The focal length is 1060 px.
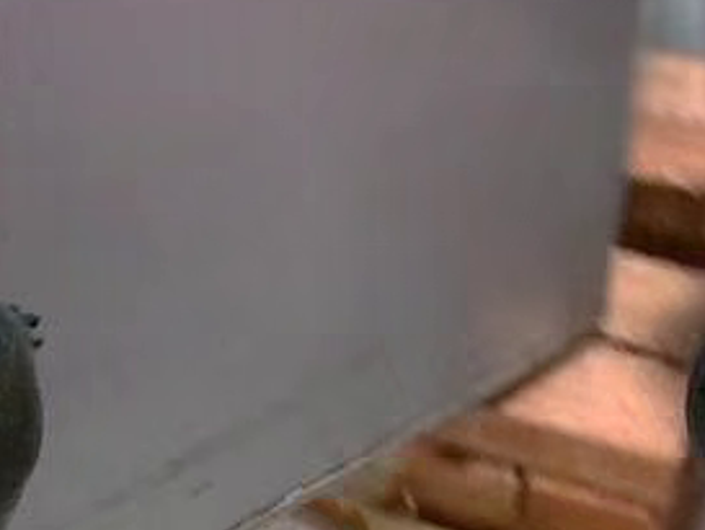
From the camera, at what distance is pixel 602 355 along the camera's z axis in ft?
2.538

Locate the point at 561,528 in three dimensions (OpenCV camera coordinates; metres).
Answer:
(0.160, 0.203, 0.815)

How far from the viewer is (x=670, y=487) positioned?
758 millimetres

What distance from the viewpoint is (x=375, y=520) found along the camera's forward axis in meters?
0.877

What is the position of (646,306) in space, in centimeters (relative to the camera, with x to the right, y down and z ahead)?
(22.1, 3.2, 80.6)

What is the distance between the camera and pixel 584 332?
0.778 metres

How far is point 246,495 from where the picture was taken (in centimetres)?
66.7

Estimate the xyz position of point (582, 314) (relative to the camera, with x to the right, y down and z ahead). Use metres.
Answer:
(0.165, 0.036, 0.770)

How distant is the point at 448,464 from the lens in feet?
2.734

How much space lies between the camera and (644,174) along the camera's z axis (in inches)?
36.02

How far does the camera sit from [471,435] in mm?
807

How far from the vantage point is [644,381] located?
0.758 meters
